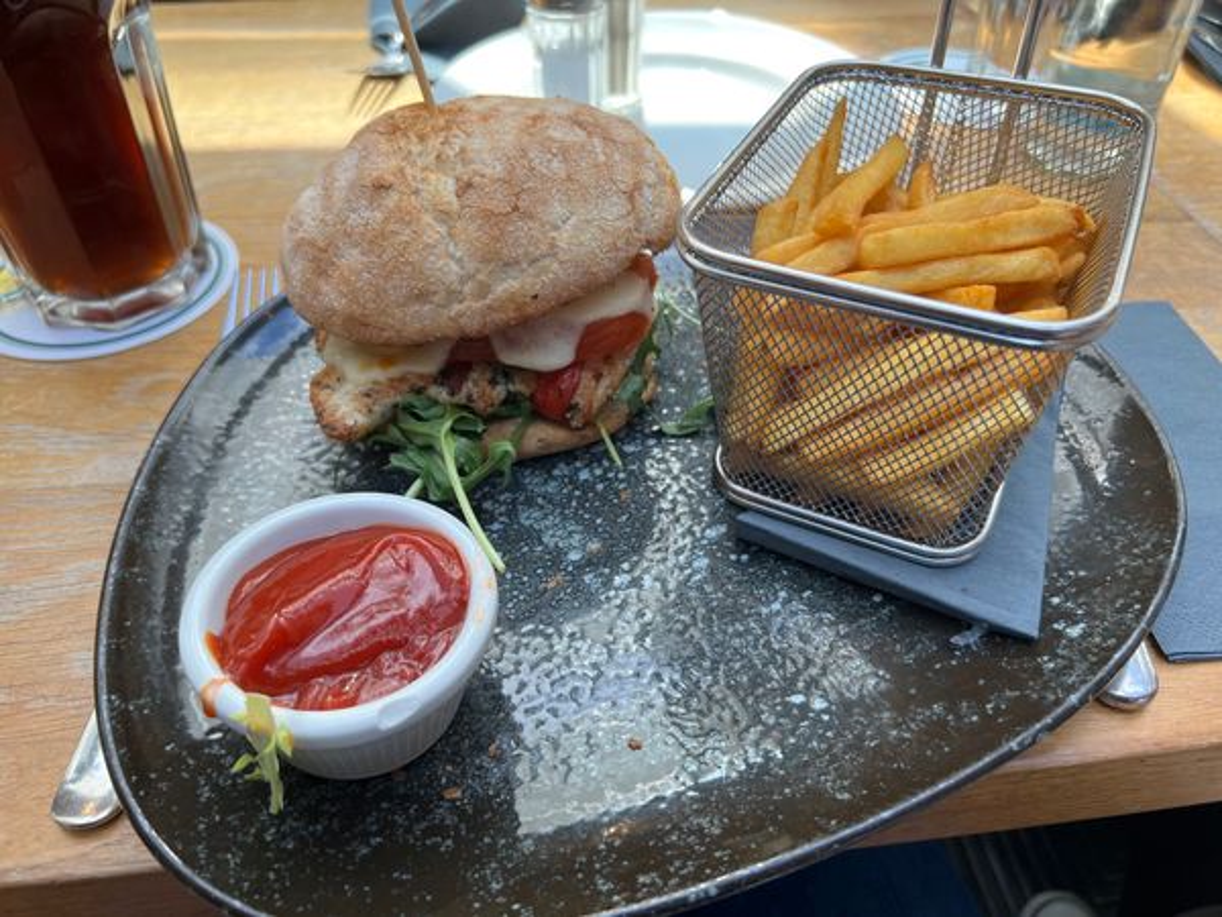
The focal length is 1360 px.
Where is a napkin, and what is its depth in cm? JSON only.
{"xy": [968, 581], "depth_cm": 34.7}
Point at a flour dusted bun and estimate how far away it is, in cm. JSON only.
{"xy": [475, 219], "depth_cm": 37.5}
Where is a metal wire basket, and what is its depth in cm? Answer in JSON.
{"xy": [891, 357], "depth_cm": 34.2}
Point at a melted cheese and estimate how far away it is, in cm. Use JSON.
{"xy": [510, 341], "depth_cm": 39.8}
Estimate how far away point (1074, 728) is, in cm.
32.7
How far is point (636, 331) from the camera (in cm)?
40.9
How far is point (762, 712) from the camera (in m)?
0.328
